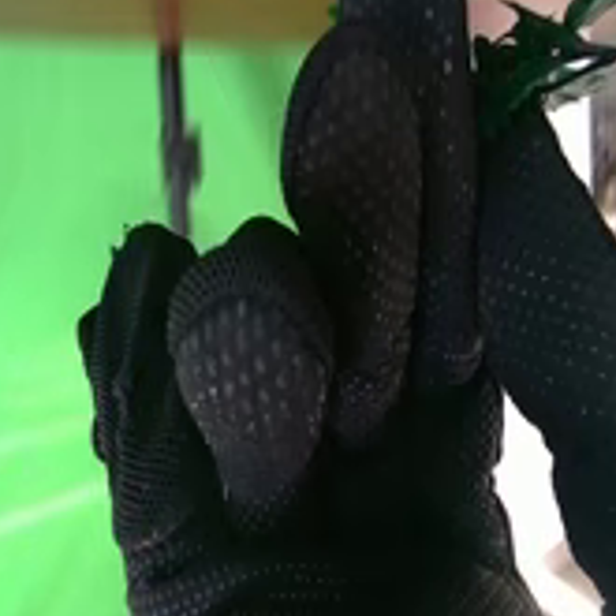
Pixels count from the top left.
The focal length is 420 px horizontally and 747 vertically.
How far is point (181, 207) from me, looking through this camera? Its depth is about 39.2cm.
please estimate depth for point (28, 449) Close to 101.9cm.
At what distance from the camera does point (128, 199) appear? The camera is 110.1cm from point (128, 199).
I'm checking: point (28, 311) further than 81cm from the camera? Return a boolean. true
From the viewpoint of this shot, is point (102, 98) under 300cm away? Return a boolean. true
